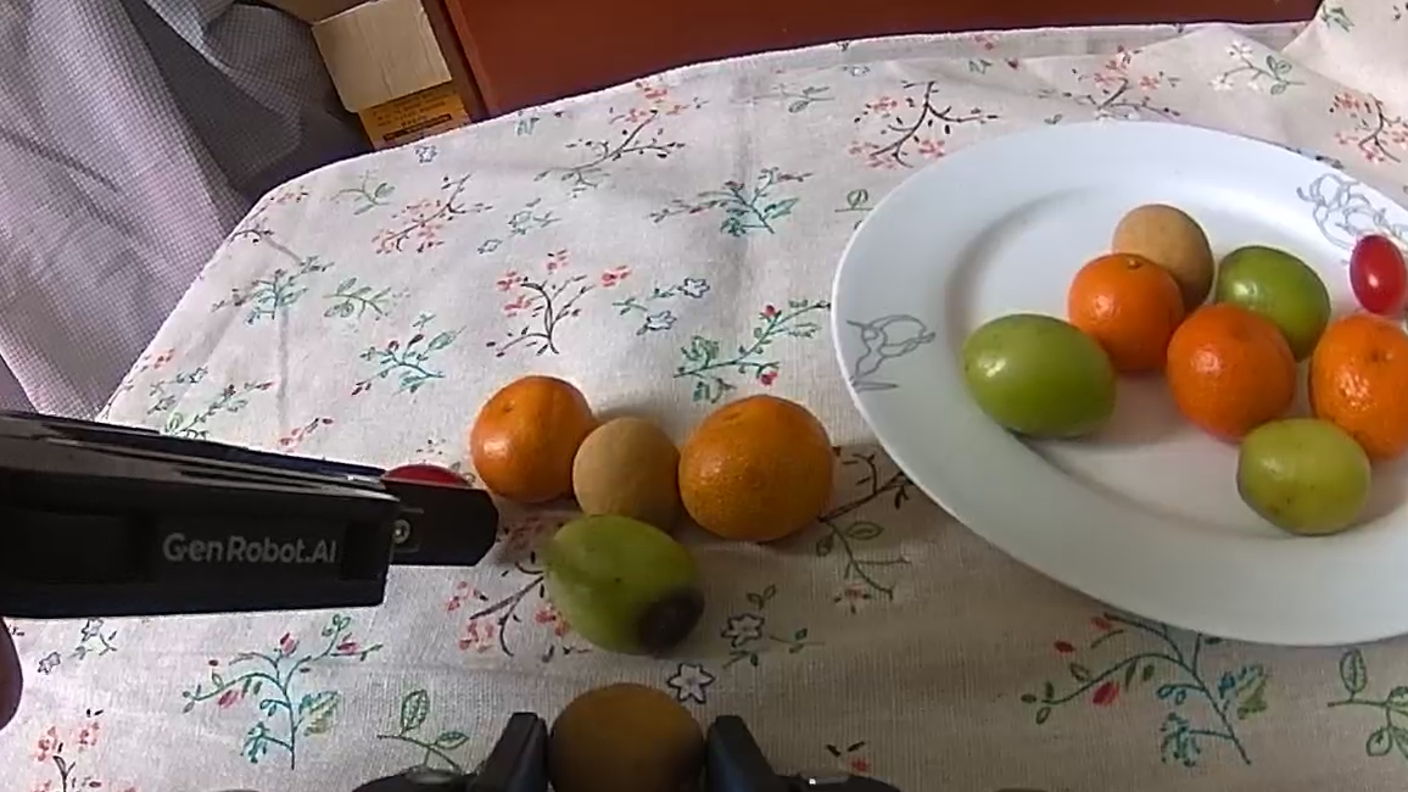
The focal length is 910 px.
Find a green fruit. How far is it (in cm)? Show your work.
Pixel: (623, 579)
Opposite edges: (548, 584), (700, 584)
Size in pixels = 700 - 548 = 152 px
Real size ~ 3.1 cm
Distance = focal length * real size / size in pixels = 910 * 3.1 / 152 = 18.6 cm
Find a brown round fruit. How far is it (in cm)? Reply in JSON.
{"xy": [623, 756], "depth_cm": 13.4}
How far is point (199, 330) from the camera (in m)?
0.36
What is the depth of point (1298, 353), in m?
0.17
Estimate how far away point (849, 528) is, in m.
0.20
